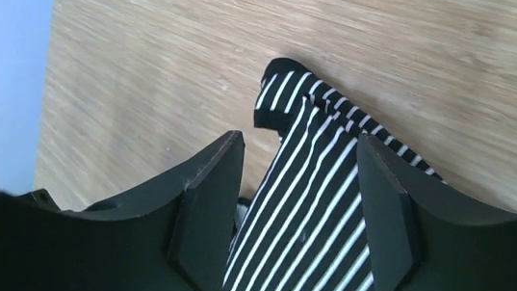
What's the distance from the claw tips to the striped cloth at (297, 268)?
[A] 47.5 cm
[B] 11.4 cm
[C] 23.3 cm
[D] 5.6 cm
[B]
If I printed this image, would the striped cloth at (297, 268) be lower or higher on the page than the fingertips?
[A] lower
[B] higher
[A]
